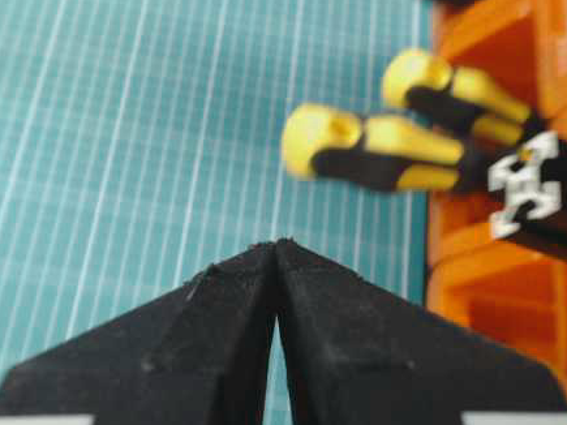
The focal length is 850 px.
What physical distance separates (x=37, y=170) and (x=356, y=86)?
0.642ft

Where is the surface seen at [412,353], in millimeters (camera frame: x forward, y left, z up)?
(93, -14, -16)

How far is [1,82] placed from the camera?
19.11 inches

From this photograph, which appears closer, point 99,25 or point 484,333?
point 484,333

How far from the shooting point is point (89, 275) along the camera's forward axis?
0.443m

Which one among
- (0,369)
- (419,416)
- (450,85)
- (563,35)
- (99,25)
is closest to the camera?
(419,416)

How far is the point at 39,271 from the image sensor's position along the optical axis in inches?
17.32

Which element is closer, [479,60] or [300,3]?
[479,60]

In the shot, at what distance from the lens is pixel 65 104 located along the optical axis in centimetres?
48.5

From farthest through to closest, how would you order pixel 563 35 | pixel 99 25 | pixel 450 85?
pixel 99 25
pixel 450 85
pixel 563 35

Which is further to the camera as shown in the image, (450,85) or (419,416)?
(450,85)

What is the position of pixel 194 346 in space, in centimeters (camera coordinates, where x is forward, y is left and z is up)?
(9.1, 1.0, -1.4)

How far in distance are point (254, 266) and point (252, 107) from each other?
38.1 cm

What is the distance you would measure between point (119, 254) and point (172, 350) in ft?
1.211

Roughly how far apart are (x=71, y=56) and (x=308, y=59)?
0.143 meters

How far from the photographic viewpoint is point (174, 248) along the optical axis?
456 mm

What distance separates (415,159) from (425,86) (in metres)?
0.030

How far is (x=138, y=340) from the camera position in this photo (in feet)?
0.298

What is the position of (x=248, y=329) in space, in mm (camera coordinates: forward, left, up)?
(100, 4, -14)

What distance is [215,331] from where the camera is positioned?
9.6 centimetres

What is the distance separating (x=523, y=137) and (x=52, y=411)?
274 millimetres

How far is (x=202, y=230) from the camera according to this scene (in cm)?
46.3

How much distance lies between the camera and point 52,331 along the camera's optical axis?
428mm
